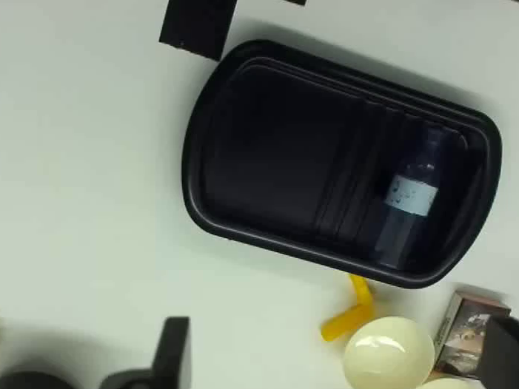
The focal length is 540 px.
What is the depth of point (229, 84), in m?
0.416
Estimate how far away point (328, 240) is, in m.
0.475
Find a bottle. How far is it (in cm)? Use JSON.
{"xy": [415, 183], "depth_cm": 43.2}
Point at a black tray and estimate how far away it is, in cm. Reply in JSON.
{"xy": [303, 129], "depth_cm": 44.8}
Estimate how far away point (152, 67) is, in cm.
43.1
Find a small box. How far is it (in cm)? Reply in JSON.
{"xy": [458, 344], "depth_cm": 49.5}
